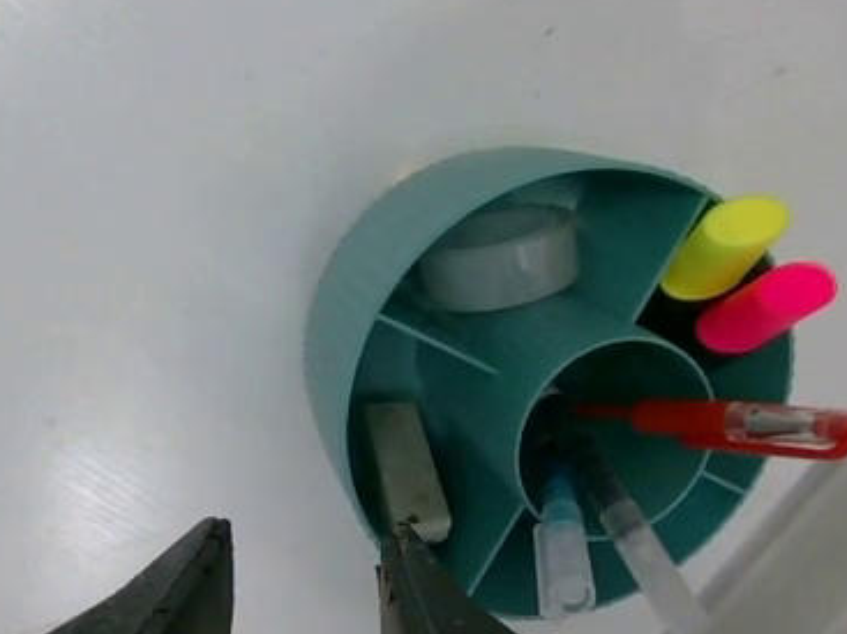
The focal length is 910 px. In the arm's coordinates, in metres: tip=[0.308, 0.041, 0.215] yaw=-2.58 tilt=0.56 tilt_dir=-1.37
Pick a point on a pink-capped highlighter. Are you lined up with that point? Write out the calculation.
Pink-capped highlighter: at (792, 291)
Where the gripper would land: (209, 293)
Gap right in the picture ≈ 0.153 m
Gap up in the picture ≈ 0.018 m
Picture right, in the arm's axes = (cos(yaw), sin(yaw)) = (cos(-2.58), sin(-2.58)) = (-0.846, -0.533)
Picture up, in the arm's axes = (-sin(yaw), cos(yaw)) = (0.533, -0.846)
Move = gap right · picture right + gap up · picture up = 0.153 · (-0.846, -0.533) + 0.018 · (0.533, -0.846) = (-0.120, -0.097) m
Goal = tip + move = (0.308, 0.041) + (-0.120, -0.097) = (0.188, -0.056) m
Distance to move = √((-0.120)² + (-0.097)²) = 0.154 m
Lined up (within 0.02 m)? 0.154 ≥ 0.02, so no
